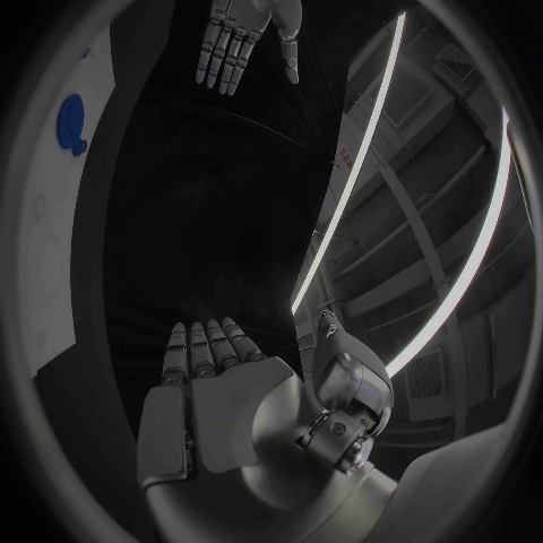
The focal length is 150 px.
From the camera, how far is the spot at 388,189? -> 210 cm.
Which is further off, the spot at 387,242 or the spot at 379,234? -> The spot at 379,234.
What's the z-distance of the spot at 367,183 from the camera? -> 204 cm.
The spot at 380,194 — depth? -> 227 cm.
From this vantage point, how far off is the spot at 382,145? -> 160 cm.
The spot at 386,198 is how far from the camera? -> 218 cm.
